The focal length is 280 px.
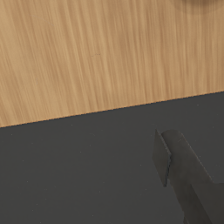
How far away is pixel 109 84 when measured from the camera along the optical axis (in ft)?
0.902

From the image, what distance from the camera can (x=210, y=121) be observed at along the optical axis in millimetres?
1105

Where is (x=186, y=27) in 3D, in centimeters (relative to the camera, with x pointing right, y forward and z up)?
(6.8, 25.6, 7.8)

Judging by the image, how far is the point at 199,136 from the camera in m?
1.133

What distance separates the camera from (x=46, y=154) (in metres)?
1.108

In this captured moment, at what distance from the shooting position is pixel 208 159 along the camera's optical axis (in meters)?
1.190

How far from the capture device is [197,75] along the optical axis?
0.919 ft

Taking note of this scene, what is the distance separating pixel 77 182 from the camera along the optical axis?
1189 millimetres

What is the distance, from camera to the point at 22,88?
26.7cm

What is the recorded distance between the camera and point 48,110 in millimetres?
282
